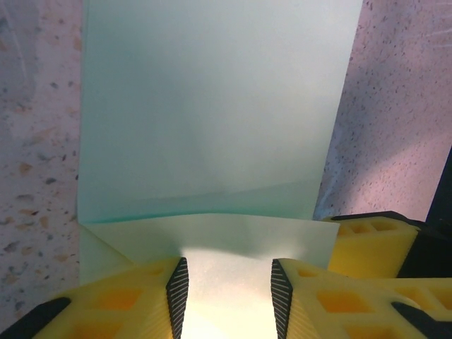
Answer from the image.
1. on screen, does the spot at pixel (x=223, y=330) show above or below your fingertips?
below
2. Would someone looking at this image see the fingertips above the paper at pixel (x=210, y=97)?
no
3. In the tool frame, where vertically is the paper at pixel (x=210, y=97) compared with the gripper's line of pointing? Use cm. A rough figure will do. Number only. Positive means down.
-5
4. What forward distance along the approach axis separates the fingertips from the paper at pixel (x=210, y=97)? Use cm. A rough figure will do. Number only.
2
